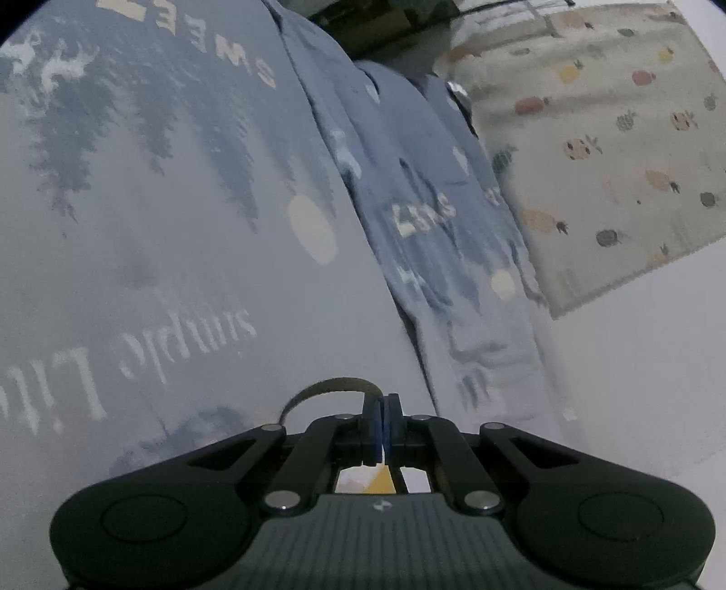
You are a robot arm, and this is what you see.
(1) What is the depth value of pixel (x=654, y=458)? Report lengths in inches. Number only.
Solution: 43.1
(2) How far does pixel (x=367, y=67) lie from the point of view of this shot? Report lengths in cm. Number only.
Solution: 79.3
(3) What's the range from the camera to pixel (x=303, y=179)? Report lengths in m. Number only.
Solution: 0.356
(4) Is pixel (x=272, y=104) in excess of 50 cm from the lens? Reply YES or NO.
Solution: NO
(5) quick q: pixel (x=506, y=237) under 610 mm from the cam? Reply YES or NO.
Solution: NO
